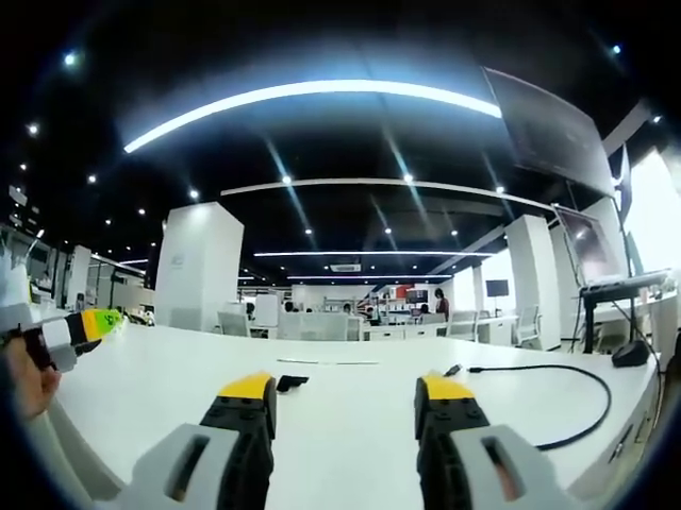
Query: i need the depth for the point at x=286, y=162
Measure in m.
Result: 2.85
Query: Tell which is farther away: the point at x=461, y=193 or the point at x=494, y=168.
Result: point at x=461, y=193
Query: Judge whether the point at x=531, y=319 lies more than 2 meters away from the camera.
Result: Yes.
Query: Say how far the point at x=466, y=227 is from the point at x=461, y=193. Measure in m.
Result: 1.46
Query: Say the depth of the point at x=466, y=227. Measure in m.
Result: 4.60
